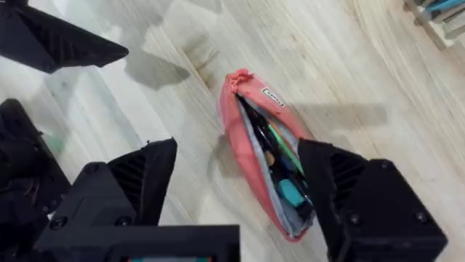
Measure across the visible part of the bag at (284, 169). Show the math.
Real span ≈ 21.7 cm
Opposite edges: (234, 73), (312, 221)
Apparent span = √((312 − 234)² + (221 − 73)²) = 167 px
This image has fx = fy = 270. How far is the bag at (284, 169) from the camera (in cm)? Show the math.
Distance from the camera = focal length × real span ÷ apparent span = 270 × 21.7 ÷ 167 = 35.1 cm
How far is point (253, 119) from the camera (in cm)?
33.8
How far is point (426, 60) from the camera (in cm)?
35.9
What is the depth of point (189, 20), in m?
0.405
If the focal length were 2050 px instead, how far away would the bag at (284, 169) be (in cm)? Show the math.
Distance from the camera = focal length × real span ÷ apparent span = 2050 × 21.7 ÷ 167 = 266.4 cm
